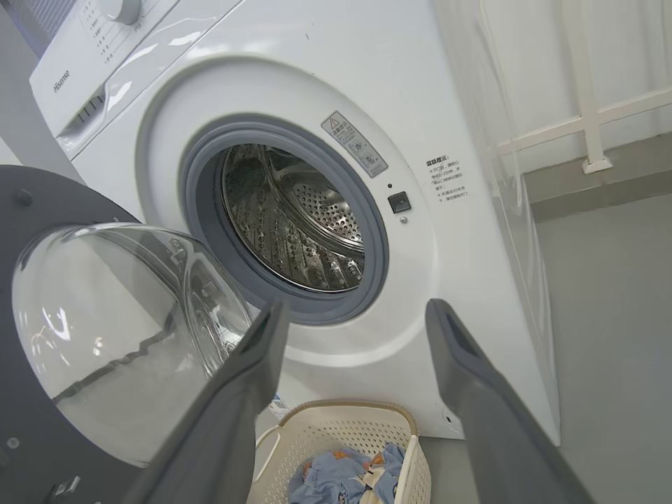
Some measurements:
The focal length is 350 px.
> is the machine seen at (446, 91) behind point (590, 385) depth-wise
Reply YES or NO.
NO
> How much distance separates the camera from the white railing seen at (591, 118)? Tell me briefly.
Somewhere near 95.9 cm.
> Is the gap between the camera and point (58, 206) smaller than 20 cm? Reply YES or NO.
NO
